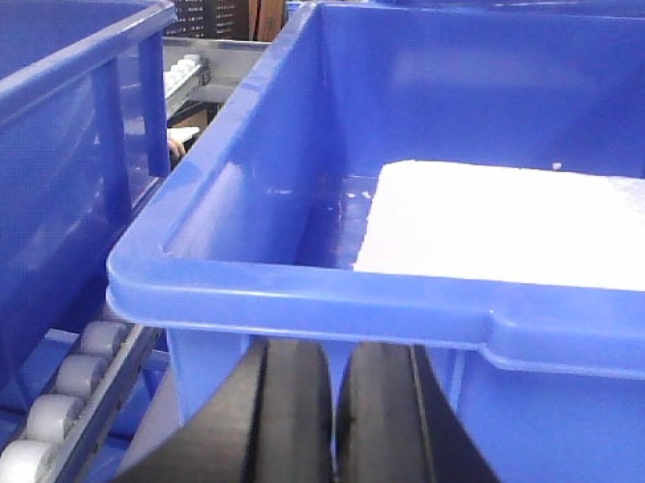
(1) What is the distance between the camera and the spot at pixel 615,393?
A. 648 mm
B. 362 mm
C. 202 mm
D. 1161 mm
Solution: C
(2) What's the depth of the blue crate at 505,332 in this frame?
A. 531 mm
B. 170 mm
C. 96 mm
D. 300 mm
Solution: B
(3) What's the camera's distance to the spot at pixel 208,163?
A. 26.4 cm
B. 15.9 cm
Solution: A
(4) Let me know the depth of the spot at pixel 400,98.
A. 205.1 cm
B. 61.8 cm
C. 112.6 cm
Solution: B
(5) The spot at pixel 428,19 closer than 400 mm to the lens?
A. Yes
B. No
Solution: B
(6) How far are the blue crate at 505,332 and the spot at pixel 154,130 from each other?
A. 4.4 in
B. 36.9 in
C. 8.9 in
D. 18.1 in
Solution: D
